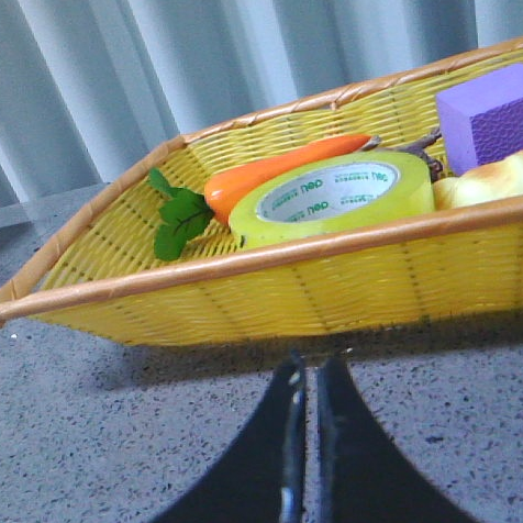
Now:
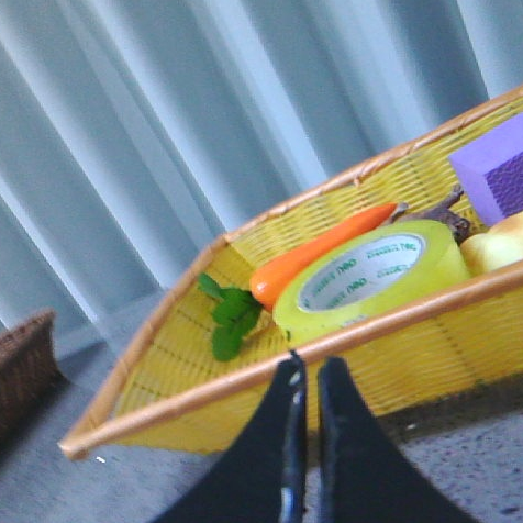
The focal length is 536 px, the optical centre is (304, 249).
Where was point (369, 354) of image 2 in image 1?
[327, 270]
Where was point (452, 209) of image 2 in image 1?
[426, 151]
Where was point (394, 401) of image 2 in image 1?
[338, 323]
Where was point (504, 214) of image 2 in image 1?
[479, 163]
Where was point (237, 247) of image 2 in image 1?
[195, 150]
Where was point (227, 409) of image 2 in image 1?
[166, 302]
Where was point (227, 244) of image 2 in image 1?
[185, 145]
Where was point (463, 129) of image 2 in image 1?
[452, 71]
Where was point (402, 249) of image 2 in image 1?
[372, 179]
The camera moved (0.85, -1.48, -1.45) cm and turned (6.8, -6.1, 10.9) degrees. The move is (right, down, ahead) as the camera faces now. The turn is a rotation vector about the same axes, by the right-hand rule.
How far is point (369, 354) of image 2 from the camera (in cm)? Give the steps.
Match in image 1: (327, 270)
Lens distortion: small
Corrected for the turn = (327, 270) rotated by (-6.8, 6.1, -10.9) degrees = (395, 324)
Disparity in y = 324 − 354 = -30 px
Pixels from centre = 324 − 249 = 75 px
Depth = (focal length × move down − pixels from centre × move ahead) ÷ disparity = (536 × (-1.48) − 75 × (-1.45)) ÷ (-30) = (-793.28 − (-108.75)) ÷ (-30) = -684.53 ÷ (-30) = 22.8 cm
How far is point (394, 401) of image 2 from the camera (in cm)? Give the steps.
Match in image 1: (338, 323)
Lens distortion: small
Corrected for the turn = (338, 323) rotated by (-6.8, 6.1, -10.9) degrees = (417, 377)
Disparity in y = 377 − 401 = -24 px
Pixels from centre = 377 − 249 = 128 px
Depth = (focal length × move down − pixels from centre × move ahead) ÷ disparity = (536 × (-1.48) − 128 × (-1.45)) ÷ (-24) = (-793.28 − (-185.6)) ÷ (-24) = -607.68 ÷ (-24) = 25.3 cm
